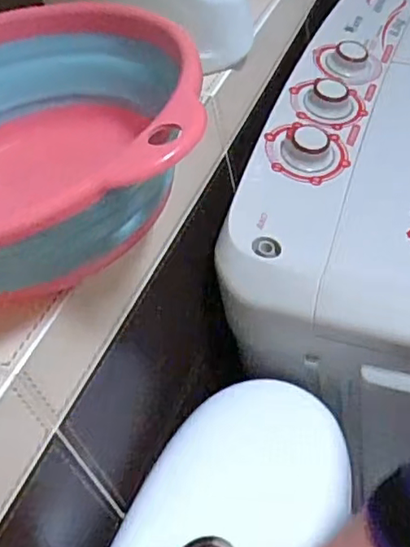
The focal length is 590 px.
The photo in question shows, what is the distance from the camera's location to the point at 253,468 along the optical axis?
54.5cm

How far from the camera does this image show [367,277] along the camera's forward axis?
517 mm

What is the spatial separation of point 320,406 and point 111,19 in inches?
14.89

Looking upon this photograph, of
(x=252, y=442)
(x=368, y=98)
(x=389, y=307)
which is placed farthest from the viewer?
(x=368, y=98)

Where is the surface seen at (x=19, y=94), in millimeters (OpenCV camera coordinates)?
(-151, -149, 498)

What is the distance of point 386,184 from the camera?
574 mm

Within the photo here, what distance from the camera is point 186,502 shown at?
537mm

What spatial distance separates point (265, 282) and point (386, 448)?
22.2 centimetres

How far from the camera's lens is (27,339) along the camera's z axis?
39.4cm

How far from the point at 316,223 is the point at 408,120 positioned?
0.625ft

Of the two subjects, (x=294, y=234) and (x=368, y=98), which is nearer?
(x=294, y=234)

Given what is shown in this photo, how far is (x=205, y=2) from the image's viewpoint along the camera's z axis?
1.684ft

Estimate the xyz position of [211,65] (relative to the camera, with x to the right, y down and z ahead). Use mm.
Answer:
(7, -203, 562)

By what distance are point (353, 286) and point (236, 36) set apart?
263 mm

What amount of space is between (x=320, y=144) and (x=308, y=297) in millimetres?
180

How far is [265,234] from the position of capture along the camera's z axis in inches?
21.68

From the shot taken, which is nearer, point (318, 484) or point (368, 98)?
point (318, 484)

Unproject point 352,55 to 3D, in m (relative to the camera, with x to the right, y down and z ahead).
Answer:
(0.186, -0.275, 0.708)

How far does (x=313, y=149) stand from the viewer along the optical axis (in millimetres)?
597

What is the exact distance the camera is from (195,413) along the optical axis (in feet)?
1.852

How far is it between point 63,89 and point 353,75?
1.201ft

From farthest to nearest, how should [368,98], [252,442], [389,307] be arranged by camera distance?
1. [368,98]
2. [252,442]
3. [389,307]
